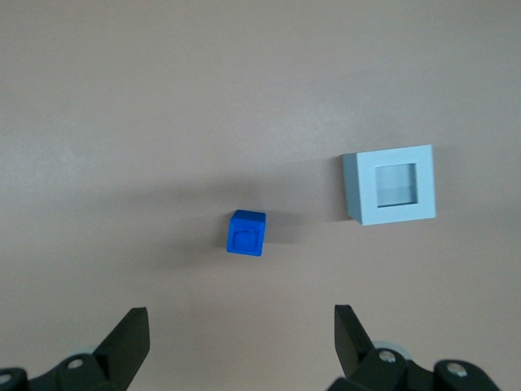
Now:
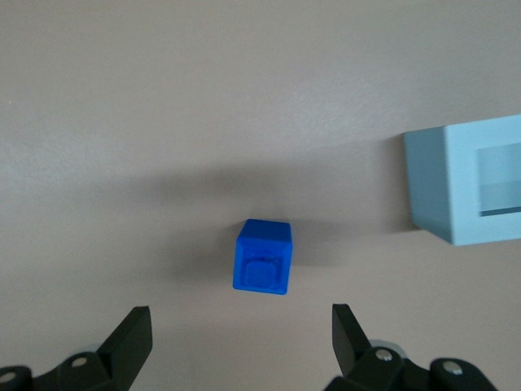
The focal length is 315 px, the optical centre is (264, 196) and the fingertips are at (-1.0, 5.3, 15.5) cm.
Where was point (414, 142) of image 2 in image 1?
[346, 161]
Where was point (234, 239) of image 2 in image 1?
[227, 222]
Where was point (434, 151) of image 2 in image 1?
[353, 168]
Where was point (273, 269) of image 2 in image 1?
[253, 238]
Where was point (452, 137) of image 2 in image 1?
[360, 160]
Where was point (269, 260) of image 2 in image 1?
[250, 232]
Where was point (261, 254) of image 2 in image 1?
[246, 229]
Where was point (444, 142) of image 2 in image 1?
[356, 163]
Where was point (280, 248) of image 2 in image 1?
[258, 225]
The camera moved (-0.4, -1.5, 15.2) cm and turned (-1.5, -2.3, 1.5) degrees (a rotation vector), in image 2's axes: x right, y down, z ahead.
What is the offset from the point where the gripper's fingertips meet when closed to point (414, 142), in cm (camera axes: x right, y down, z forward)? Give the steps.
In image 1: (346, 161)
Lens distortion: small
With the camera's turn undone = (346, 161) rotated by (1.5, 2.3, -1.5) degrees = (359, 150)
Disparity in x = 359 - 414 = -55 px
Pixels from centre = 359 - 264 = 95 px
Depth = (focal length * move right - pixels from centre * move ahead) / disparity = (315 * (-0.4) - 95 * 15.2) / (-55) = (-126 - 1444) / (-55) = -1570 / (-55) = 28.5 cm
Right of the camera: about 13.8 cm
Down from the camera: about -4.9 cm
From the fingertips = (right, down, depth) - fingertips = (13.8, -4.9, 28.5) - (-1.0, 5.3, 15.5) = (14.8, -10.2, 13.0) cm
Is that point where the fingertips would close? no
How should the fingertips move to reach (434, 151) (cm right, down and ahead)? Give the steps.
In image 1: (353, 168)
Lens distortion: small
With the camera's turn undone = (353, 168) rotated by (1.5, 2.3, -1.5) degrees = (366, 157)
Disparity in x = 366 - 434 = -68 px
Pixels from centre = 366 - 264 = 102 px
Depth = (focal length * move right - pixels from centre * move ahead) / disparity = (315 * (-0.4) - 102 * 15.2) / (-68) = (-126 - 1550.4) / (-68) = -1676.4 / (-68) = 24.7 cm
Right of the camera: about 13.5 cm
Down from the camera: about -3.5 cm
From the fingertips = (right, down, depth) - fingertips = (13.5, -3.5, 24.7) - (-1.0, 5.3, 15.5) = (14.5, -8.8, 9.2) cm
Is that point where the fingertips would close? no
